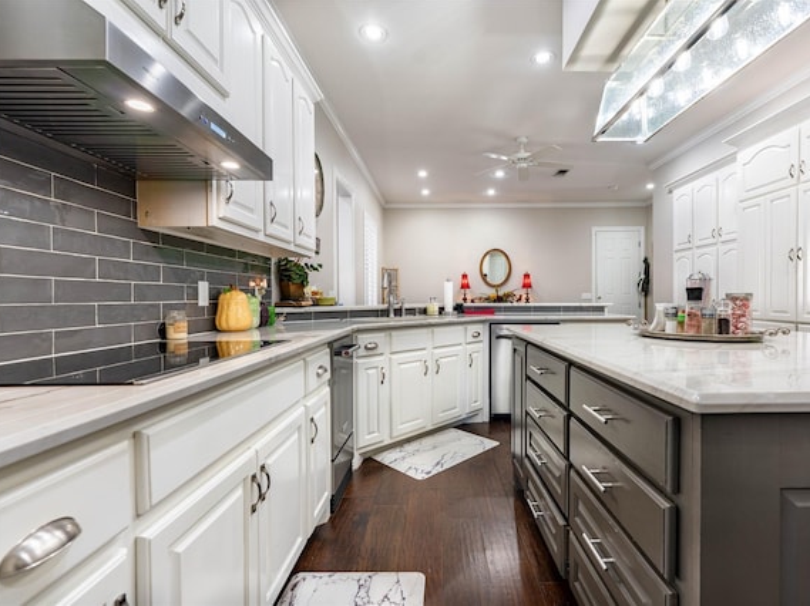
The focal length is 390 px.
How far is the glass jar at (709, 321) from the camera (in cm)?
137.6
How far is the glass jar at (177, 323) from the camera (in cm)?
151.7
